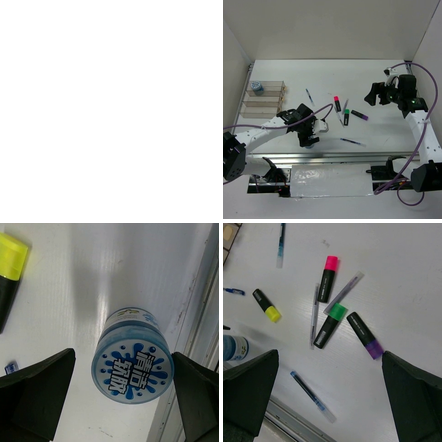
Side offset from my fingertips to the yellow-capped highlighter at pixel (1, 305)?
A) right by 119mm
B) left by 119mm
B
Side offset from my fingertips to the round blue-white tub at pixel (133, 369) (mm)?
Right by 9mm.
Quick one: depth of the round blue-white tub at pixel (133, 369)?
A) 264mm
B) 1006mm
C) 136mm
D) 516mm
C
